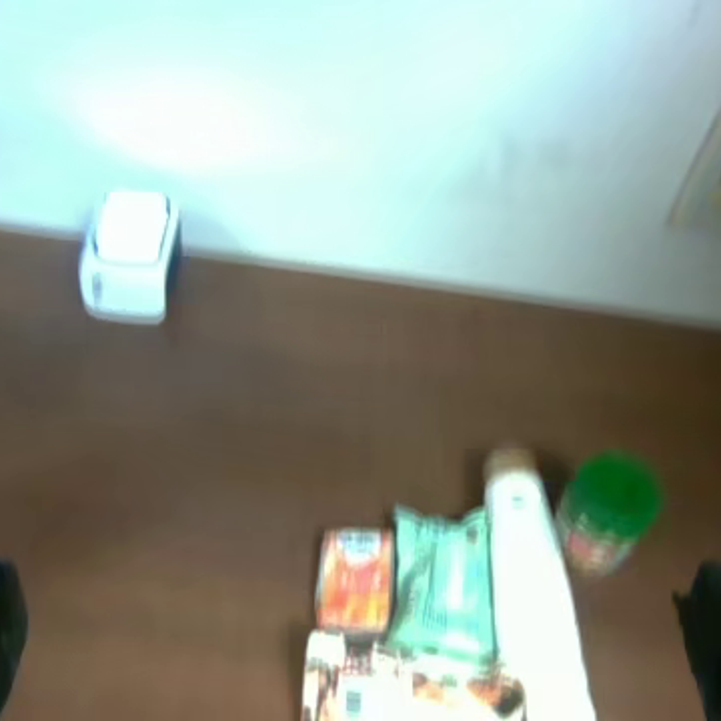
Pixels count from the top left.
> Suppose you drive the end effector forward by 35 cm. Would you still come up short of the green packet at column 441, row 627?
no
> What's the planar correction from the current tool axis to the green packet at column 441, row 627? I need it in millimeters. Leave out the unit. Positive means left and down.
(-67, 298)
